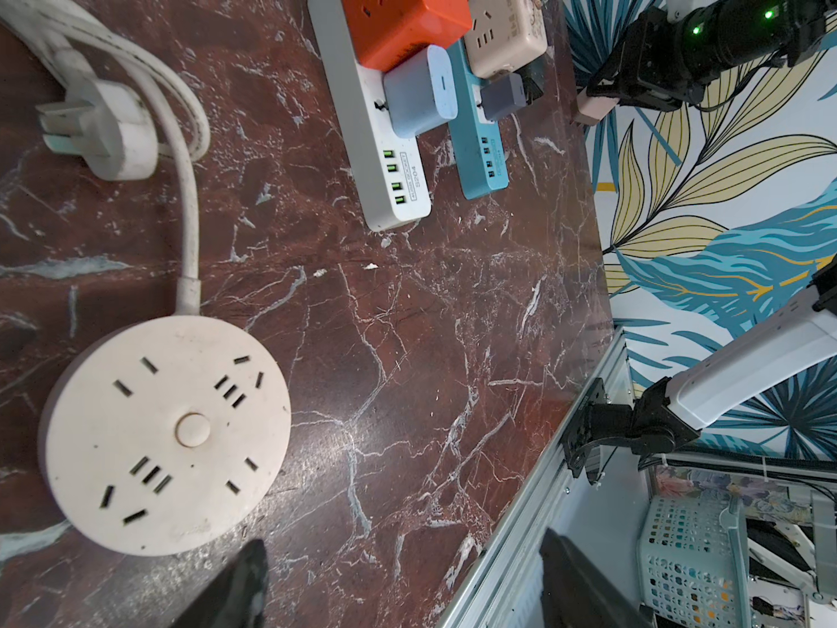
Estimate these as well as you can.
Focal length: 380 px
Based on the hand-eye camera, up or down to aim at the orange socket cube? Up.
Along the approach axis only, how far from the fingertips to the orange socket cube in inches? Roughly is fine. 9 inches.
